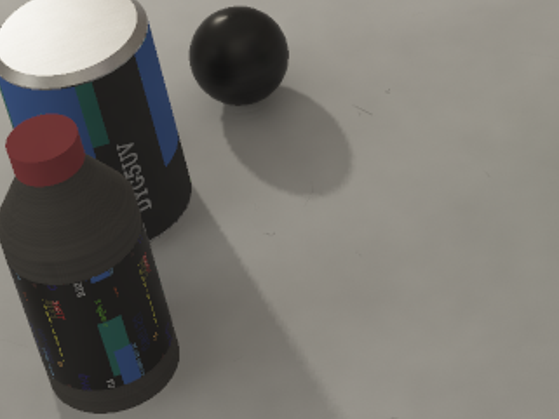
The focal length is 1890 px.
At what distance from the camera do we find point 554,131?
2.984 feet

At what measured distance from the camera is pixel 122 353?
2.629 ft

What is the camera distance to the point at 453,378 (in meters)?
0.806

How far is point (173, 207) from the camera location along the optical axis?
0.894m

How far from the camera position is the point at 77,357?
2.623ft

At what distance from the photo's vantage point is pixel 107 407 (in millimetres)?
820

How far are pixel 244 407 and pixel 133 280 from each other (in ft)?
0.250

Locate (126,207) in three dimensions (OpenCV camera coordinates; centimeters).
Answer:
(-6.3, -0.1, 77.3)

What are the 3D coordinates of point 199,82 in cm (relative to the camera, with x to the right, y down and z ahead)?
(-4.0, -6.4, 94.6)

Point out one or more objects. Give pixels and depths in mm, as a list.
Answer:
- bottle [84, 272]: 767 mm
- can [98, 87]: 828 mm

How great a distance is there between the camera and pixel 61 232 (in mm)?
759

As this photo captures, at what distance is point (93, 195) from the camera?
0.763 metres
